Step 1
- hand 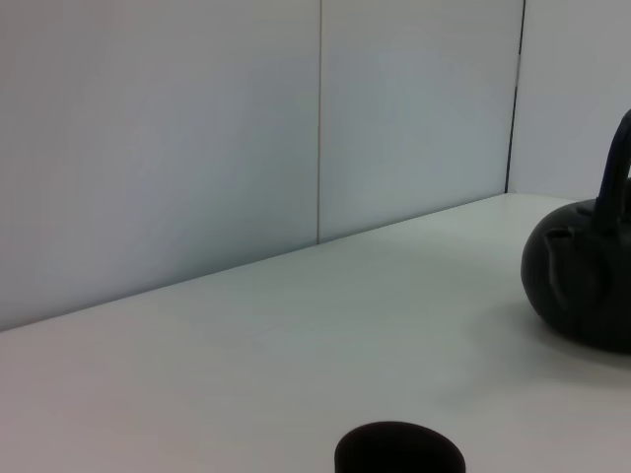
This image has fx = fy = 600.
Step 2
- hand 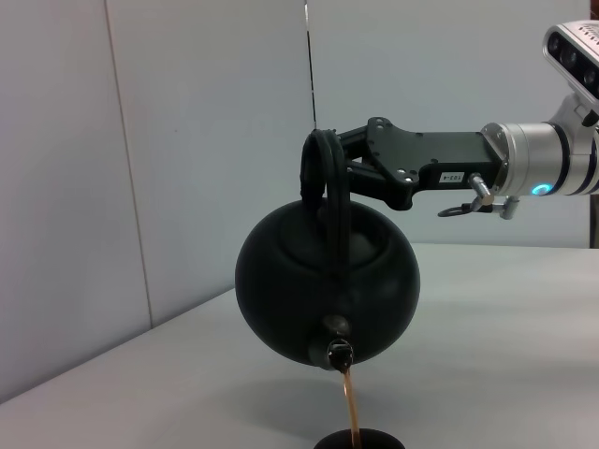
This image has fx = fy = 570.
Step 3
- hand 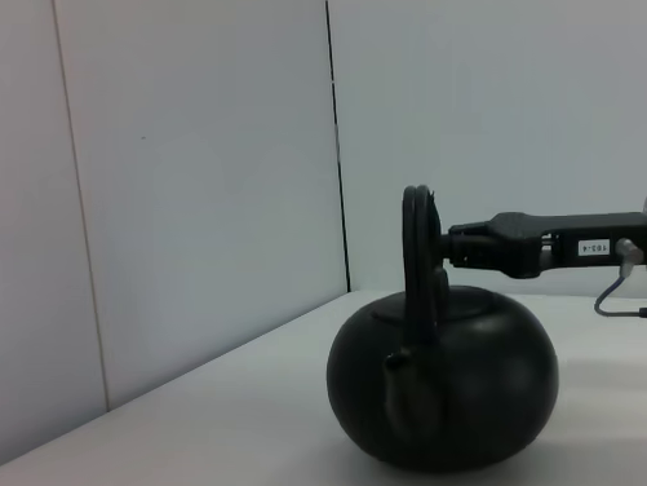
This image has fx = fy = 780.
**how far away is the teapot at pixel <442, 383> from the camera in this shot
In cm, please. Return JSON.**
{"estimate_cm": 40.3}

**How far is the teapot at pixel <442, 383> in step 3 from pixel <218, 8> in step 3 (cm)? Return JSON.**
{"estimate_cm": 47.9}

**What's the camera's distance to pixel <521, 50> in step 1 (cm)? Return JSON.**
{"estimate_cm": 87.6}

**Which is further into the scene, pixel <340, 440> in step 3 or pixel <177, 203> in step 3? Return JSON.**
{"estimate": "pixel <177, 203> in step 3"}

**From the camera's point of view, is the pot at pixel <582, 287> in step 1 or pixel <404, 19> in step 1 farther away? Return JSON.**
{"estimate": "pixel <404, 19> in step 1"}

